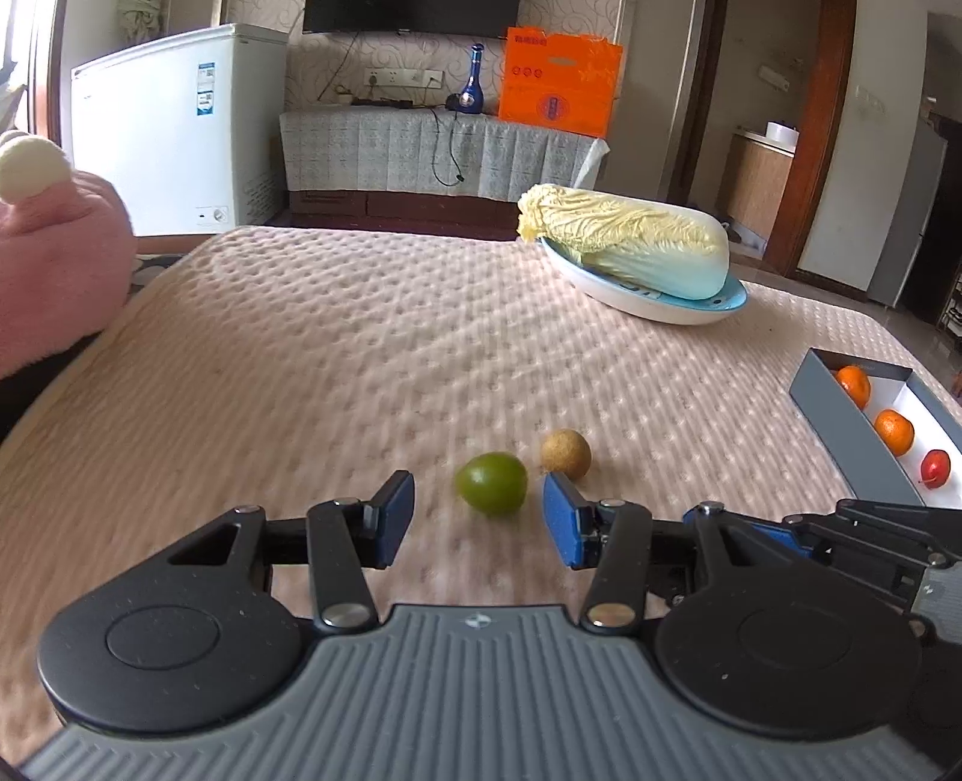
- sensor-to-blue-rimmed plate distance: 319 millimeters
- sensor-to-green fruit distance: 175 millimeters
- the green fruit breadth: 29 millimeters
